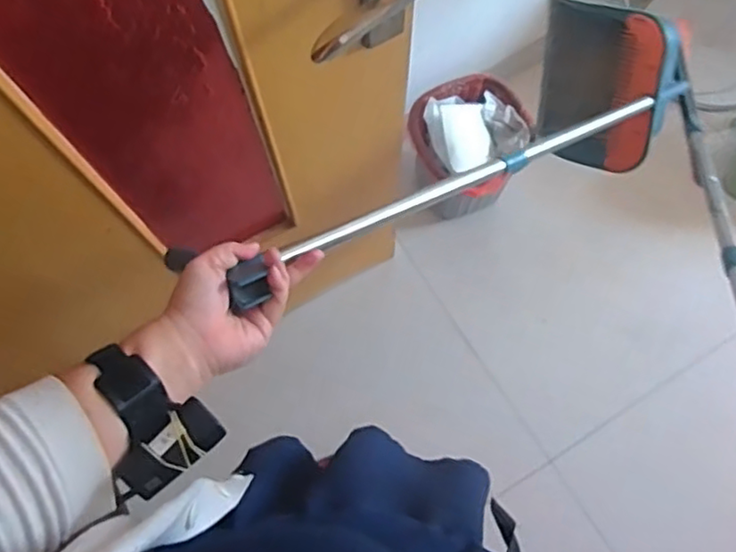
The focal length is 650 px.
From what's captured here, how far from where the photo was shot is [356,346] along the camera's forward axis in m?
1.425

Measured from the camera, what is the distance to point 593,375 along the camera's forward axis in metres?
1.454

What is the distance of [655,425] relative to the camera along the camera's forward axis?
138.4cm

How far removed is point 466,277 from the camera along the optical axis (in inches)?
60.53

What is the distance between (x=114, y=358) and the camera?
451 mm

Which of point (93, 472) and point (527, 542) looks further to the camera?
point (527, 542)

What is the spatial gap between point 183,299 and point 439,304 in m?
1.074

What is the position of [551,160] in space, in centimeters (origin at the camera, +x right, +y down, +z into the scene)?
(42.7, -27.4, 152.0)

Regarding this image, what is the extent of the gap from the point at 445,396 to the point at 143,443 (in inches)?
41.70

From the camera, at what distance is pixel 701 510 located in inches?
51.45

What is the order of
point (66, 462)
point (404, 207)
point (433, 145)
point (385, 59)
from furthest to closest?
point (433, 145)
point (385, 59)
point (404, 207)
point (66, 462)

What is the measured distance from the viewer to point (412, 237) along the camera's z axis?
1.537 meters

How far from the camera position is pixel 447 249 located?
1.544m

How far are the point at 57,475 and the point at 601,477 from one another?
4.008 feet

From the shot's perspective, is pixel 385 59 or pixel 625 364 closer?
pixel 385 59

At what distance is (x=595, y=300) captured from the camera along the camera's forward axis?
1.503 m

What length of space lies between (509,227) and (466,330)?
0.264 meters

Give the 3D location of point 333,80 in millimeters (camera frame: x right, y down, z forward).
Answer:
(-41, -232, 755)

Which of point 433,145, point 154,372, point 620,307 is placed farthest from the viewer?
point 620,307

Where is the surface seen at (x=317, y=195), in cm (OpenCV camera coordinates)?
(-7.5, -12.0, 95.1)

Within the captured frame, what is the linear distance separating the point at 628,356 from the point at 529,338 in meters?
0.210

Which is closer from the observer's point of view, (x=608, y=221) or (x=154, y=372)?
(x=154, y=372)

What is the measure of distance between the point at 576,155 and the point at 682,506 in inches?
30.40
